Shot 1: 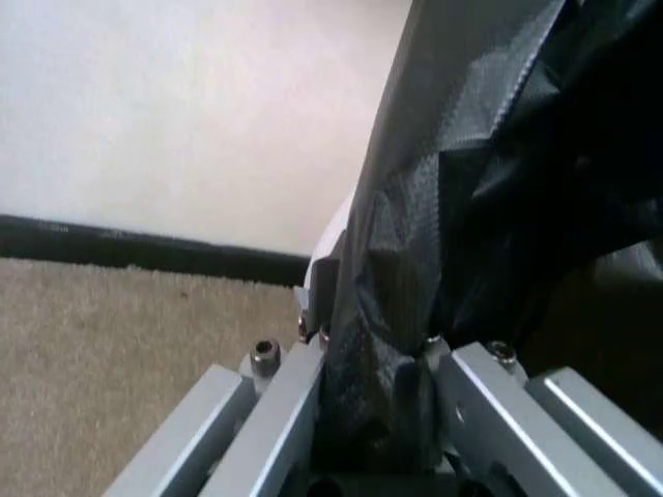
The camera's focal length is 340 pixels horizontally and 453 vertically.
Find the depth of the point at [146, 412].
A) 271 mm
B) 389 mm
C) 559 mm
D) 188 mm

B

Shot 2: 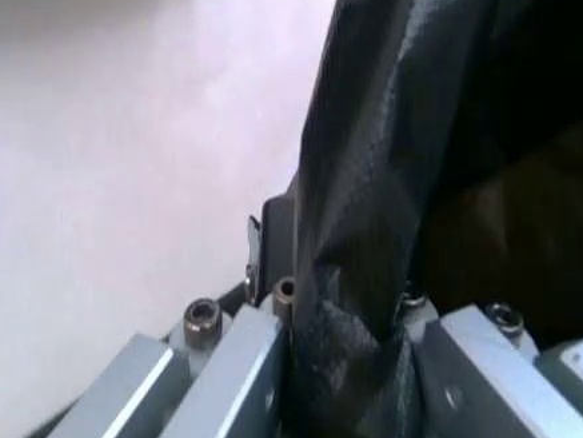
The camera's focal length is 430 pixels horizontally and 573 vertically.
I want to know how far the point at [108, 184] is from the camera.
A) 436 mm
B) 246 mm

A

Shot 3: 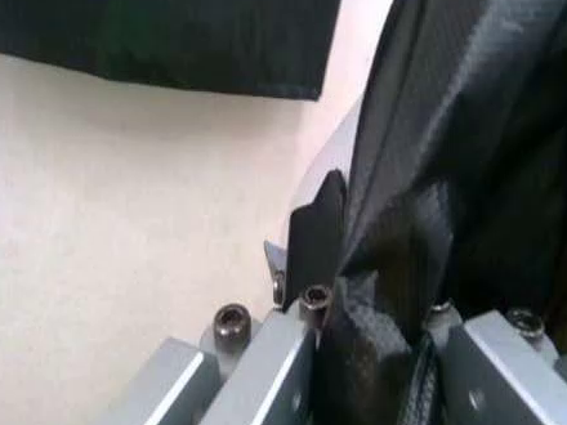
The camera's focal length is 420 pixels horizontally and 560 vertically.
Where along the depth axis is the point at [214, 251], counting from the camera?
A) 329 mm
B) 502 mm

B

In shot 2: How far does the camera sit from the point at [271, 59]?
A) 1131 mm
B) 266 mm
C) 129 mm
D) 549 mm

D

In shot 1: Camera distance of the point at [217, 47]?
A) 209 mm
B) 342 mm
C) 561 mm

B

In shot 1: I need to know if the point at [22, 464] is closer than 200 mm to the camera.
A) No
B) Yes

A

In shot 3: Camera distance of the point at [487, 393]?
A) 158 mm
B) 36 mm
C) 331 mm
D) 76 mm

D

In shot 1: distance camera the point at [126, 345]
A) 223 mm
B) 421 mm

B

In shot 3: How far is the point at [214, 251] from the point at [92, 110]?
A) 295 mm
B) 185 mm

B

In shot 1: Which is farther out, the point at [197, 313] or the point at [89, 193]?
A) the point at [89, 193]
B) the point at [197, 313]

B

